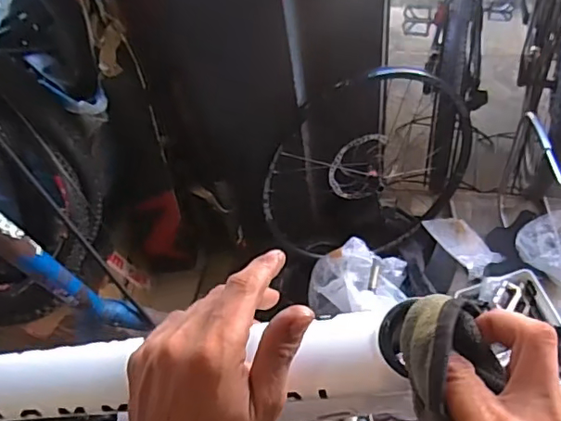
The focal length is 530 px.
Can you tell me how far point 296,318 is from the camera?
290 mm

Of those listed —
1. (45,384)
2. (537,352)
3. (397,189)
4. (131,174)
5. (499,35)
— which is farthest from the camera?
(499,35)

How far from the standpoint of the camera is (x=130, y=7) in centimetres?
106.3

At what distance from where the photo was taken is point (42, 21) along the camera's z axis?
122.5 cm

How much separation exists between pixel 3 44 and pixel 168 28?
1.190 ft

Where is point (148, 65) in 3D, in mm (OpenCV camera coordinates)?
(-266, -301, 1159)

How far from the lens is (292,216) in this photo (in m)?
1.449

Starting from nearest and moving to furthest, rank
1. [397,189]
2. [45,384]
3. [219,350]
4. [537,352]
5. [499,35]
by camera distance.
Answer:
1. [537,352]
2. [219,350]
3. [45,384]
4. [397,189]
5. [499,35]

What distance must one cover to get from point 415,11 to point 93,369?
5.738ft

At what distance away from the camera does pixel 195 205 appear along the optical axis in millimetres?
1460

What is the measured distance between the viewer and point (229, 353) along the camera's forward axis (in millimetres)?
298

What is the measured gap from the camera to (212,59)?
1161mm

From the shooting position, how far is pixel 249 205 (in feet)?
4.732

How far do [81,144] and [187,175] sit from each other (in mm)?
297

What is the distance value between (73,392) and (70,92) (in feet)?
3.110

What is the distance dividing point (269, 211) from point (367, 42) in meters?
0.455

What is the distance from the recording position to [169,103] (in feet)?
4.045

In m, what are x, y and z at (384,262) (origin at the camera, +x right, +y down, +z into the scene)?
(0.288, 0.144, 1.432)

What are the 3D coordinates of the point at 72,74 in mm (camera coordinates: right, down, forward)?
(-432, -287, 1207)

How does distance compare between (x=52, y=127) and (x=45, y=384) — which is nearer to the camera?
(x=45, y=384)

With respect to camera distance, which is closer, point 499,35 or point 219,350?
point 219,350

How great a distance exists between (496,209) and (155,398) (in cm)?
154.1

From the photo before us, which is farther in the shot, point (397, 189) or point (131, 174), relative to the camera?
point (397, 189)
